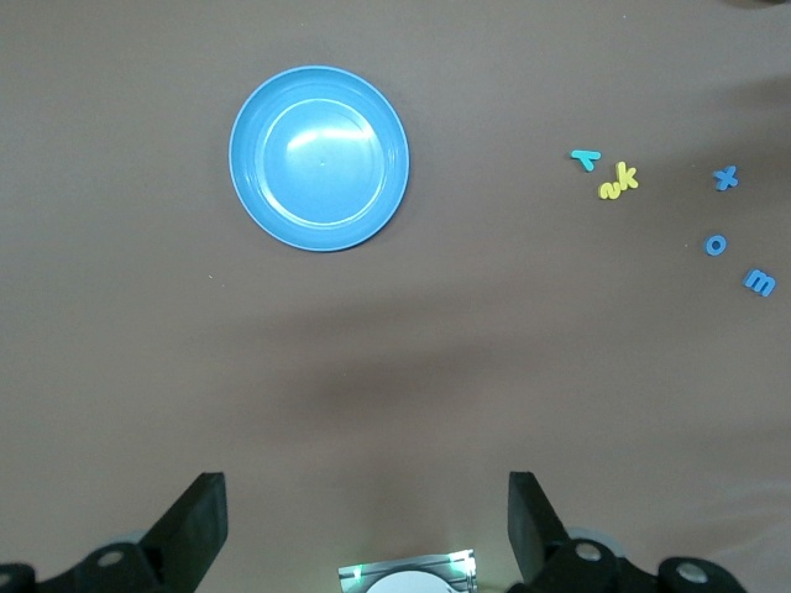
Prompt: how should u move the fingers to reach the blue plate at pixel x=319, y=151 (side, height, depth)
Response: Left by 81 mm, up by 199 mm, forward by 395 mm

